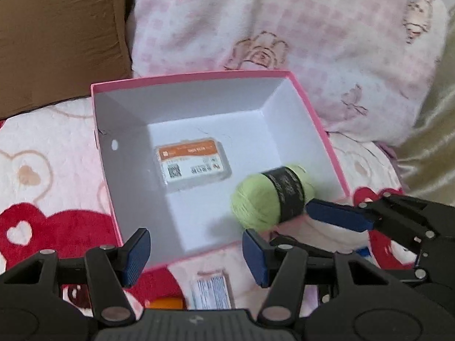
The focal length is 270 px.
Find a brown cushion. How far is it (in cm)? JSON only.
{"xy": [8, 54], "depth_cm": 26.3}
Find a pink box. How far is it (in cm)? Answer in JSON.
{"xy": [281, 121], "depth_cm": 42.9}
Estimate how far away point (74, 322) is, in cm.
5.6
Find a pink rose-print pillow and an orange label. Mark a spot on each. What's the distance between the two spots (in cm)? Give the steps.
Pink rose-print pillow: at (301, 18), depth ≈ 34.1 cm
Orange label: at (190, 149), depth ≈ 36.9 cm
Gap across the image ≈ 26.5 cm
Depth gap = 36.9 − 34.1 = 2.8 cm
Total distance = √(gap across the image² + depth gap²) = √(26.5² + 2.8²) = 26.6 cm
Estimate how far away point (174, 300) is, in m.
0.316
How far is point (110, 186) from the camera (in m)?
0.354
